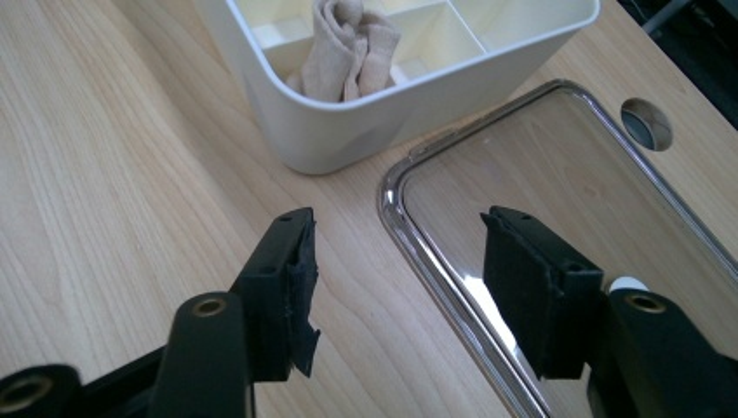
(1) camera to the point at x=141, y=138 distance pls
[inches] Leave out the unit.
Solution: 8.0
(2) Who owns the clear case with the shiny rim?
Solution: Can't tell from the photo
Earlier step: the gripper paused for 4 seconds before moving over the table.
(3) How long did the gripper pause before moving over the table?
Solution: It paused for 4 seconds.
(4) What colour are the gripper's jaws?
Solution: The gripper's jaws are black.
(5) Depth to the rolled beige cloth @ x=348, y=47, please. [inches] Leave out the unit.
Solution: 6.6
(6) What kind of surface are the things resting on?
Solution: A light wood-grain tabletop
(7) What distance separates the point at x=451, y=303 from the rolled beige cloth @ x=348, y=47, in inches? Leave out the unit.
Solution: 5.6
